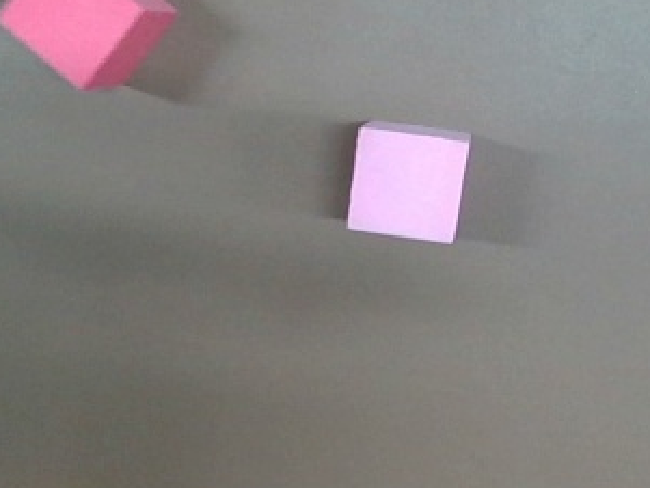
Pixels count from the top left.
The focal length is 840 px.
the depth at the spot at (96, 296)? 58.7 centimeters
the depth at the spot at (642, 76)? 48.9 centimeters
the depth at the spot at (275, 247)? 55.6 centimeters
the depth at the spot at (635, 33)? 48.4 centimeters
the depth at the spot at (44, 482)? 62.7 centimeters
